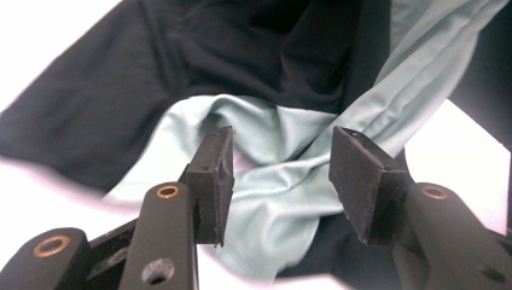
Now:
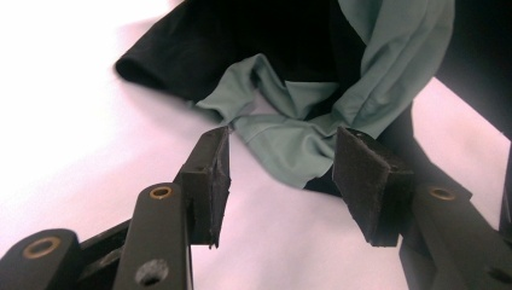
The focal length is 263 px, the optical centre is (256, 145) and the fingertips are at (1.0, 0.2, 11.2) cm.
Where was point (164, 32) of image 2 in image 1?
[69, 71]
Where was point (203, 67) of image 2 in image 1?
[126, 120]
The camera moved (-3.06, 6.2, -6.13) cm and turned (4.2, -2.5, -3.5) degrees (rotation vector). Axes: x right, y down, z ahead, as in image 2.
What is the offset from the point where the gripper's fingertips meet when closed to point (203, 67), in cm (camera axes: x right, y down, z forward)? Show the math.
Same point in image 1: (126, 120)
Lens distortion: small
With the camera's turn undone = (126, 120) rotated by (-4.2, 2.5, 3.5) degrees = (142, 132)
Parallax in y = 132 - 67 = 65 px
Pixels from centre = 132 - 145 = -13 px
Depth = (focal length * move down - pixels from centre * move ahead) / parallax = (263 * 6.2 - (-13) * (-6.13)) / 65 = (1630.6 - 79.69) / 65 = 1550.91 / 65 = 23.9 cm
Right of the camera = (x - centre x) * depth / focal length = (203 - 256) * 23.9 / 263 = -4.8 cm
Down from the camera = (y - centre y) * depth / focal length = (67 - 145) * 23.9 / 263 = -7.1 cm
From the fingertips = (right, down, depth) - fingertips = (-4.8, -7.1, 23.9) - (1.0, 0.2, 11.2) = (-5.8, -7.3, 12.7) cm
Would closing now pinch that exact spot? no
